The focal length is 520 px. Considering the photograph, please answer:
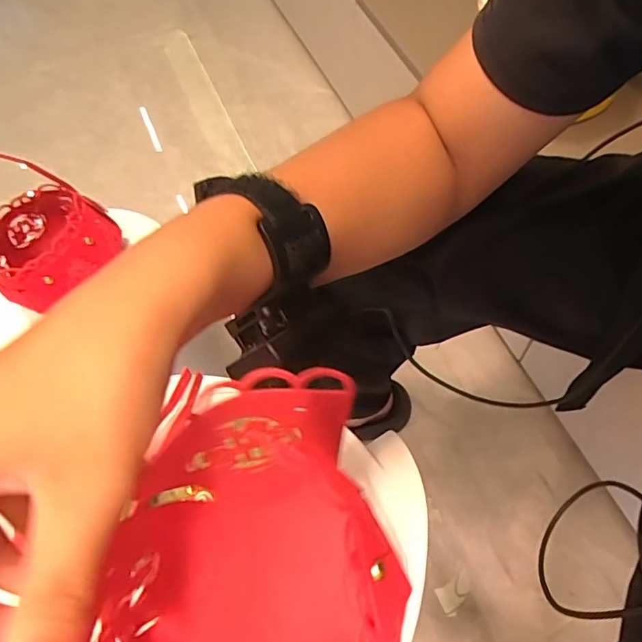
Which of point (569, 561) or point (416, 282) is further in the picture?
point (569, 561)

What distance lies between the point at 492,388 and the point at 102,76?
1.100 m

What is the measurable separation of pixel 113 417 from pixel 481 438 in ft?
2.297

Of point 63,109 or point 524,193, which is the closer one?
point 524,193

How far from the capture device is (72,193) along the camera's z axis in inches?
21.53

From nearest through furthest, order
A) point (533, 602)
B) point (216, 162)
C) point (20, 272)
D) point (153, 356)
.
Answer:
point (153, 356) → point (20, 272) → point (533, 602) → point (216, 162)

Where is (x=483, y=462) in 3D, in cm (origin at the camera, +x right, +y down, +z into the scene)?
(24.9, 21.7, 76.0)

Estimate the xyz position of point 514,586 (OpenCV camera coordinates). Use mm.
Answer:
(265, 362, 669)

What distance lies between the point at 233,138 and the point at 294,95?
0.173m

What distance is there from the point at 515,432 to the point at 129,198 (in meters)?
0.833

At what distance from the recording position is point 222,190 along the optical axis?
232 mm

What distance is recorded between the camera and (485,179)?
0.318m

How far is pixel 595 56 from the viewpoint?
0.229 meters

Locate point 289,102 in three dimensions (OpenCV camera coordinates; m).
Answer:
(-0.059, -0.467, 1.147)

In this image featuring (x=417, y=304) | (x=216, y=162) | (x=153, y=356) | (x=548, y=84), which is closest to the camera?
(x=153, y=356)

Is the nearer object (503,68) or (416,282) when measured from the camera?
(503,68)

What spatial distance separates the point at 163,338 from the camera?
0.180 metres

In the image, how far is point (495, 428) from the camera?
77.6cm

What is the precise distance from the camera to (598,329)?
1.369ft

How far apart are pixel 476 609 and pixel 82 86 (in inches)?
50.70

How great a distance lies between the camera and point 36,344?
0.172 m

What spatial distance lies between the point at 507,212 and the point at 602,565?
566mm

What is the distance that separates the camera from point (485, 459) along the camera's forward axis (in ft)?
2.497
